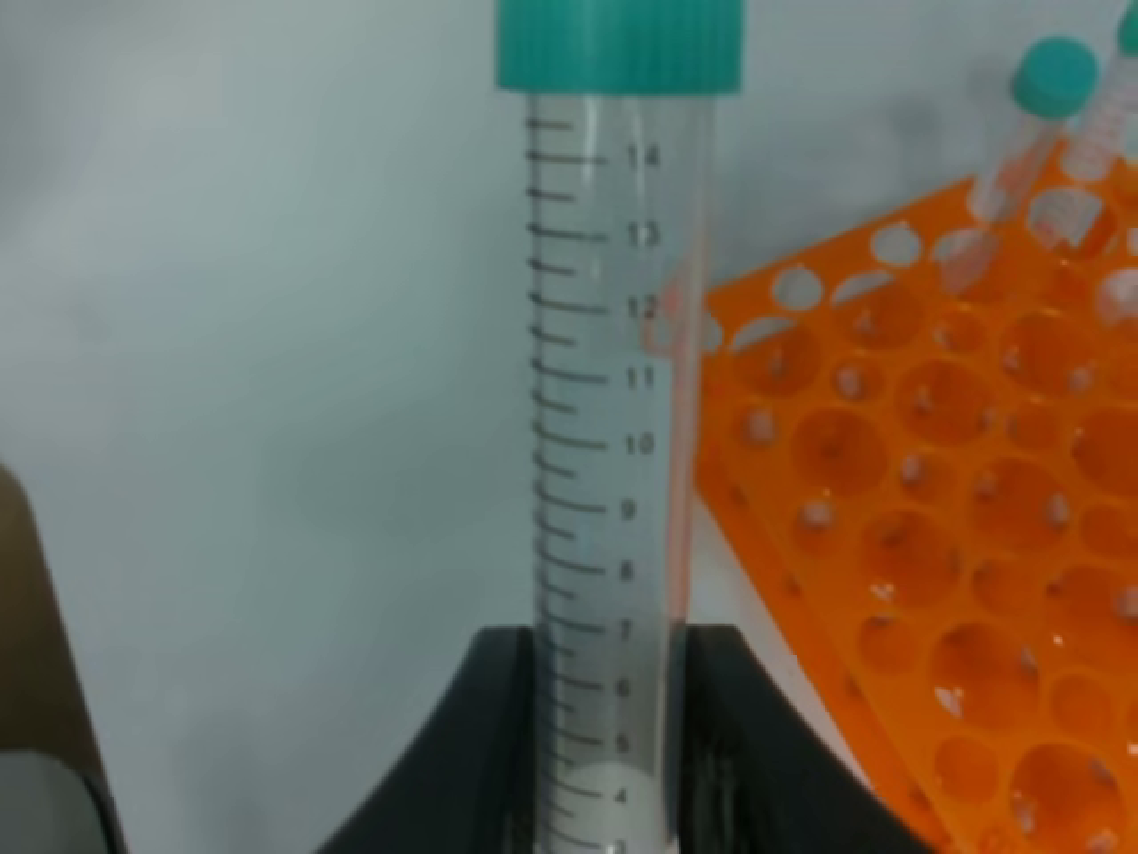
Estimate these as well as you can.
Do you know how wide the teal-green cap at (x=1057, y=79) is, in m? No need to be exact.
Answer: 0.02 meters
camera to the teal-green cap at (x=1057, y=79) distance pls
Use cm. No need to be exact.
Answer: 30 centimeters
